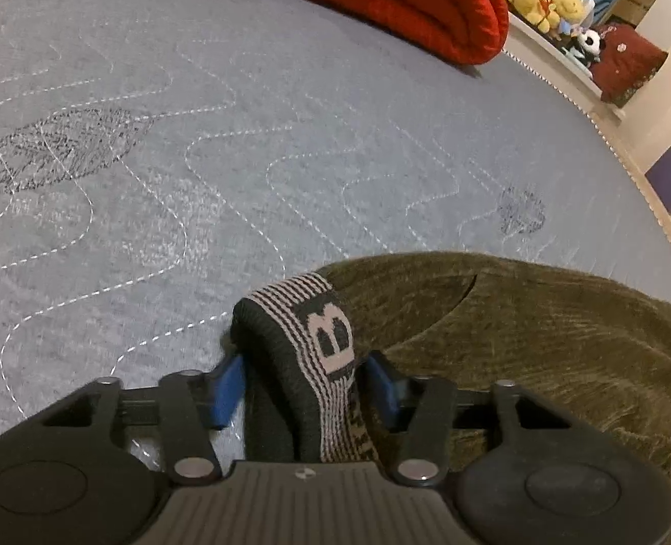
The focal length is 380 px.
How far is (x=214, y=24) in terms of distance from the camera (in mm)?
385

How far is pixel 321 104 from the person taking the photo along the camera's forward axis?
0.36 metres

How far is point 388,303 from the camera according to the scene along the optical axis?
0.625ft

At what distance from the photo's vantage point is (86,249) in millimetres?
178

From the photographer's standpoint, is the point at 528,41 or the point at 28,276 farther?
the point at 528,41

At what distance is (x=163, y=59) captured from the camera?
301mm

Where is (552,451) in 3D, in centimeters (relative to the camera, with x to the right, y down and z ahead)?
(4.4, 3.6, 6.2)

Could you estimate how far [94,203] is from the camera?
0.19 m

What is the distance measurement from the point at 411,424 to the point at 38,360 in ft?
0.55

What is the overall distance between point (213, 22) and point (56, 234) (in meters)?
0.36

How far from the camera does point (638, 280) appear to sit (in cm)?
54.0

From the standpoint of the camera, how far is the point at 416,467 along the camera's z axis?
0.06 meters

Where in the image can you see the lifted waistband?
(318,348)

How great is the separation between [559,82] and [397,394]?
1643 mm

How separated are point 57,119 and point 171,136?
0.09 meters

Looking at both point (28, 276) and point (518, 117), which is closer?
point (28, 276)

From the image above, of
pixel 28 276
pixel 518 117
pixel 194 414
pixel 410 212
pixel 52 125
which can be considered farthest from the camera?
pixel 518 117

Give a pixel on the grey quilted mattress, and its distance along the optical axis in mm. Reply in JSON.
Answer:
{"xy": [165, 154], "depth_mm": 239}

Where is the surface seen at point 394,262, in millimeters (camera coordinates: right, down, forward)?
(31, -5, 201)
